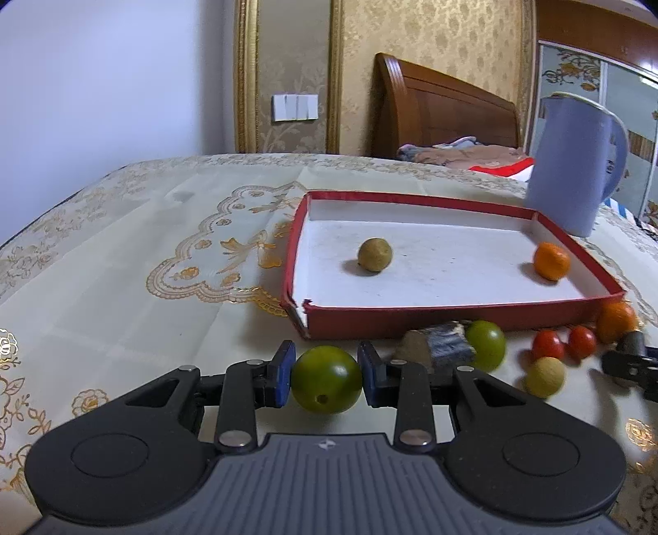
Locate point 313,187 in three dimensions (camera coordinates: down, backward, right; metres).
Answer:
(-0.131, -0.455, -0.017)

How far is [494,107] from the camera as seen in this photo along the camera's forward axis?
1.695 m

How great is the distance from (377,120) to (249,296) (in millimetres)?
1227

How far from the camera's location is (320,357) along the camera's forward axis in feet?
0.425

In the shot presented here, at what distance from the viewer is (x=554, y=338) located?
16.9 cm

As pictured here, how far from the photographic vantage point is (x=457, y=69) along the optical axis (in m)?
1.406

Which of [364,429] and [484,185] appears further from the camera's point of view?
[484,185]

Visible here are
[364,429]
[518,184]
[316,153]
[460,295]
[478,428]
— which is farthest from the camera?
[316,153]

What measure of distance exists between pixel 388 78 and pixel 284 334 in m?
1.235

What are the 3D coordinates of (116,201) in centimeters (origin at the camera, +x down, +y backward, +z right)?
(-11.9, -41.1, -34.2)

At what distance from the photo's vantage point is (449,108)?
135.7 centimetres

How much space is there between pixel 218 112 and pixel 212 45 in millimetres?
236

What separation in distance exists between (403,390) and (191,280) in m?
0.216

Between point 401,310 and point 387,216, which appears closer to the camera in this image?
point 401,310

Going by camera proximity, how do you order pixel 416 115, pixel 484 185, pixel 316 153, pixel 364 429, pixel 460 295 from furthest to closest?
pixel 416 115 → pixel 316 153 → pixel 484 185 → pixel 460 295 → pixel 364 429

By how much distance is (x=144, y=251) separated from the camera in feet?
0.935

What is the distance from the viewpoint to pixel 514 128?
198.7cm

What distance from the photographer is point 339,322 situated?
18.3 centimetres

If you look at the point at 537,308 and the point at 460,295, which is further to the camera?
the point at 460,295

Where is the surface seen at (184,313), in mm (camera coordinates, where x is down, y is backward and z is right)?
(29, -212, -105)

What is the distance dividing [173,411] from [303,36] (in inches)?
43.30

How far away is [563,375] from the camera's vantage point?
5.73 inches

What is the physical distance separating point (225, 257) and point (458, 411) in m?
0.246
